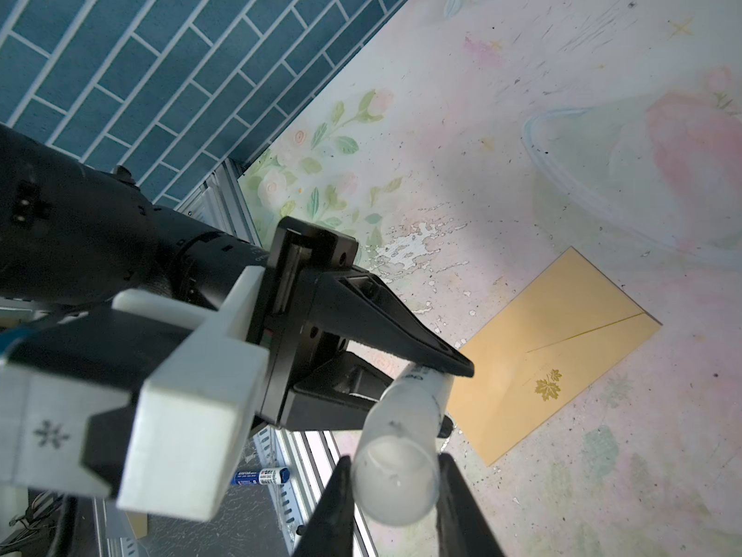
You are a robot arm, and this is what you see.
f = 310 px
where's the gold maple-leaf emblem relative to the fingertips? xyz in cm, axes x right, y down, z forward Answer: 17.0, 4.4, 24.2
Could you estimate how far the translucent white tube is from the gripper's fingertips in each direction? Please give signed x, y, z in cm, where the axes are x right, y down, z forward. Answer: 0.3, -0.8, -1.1
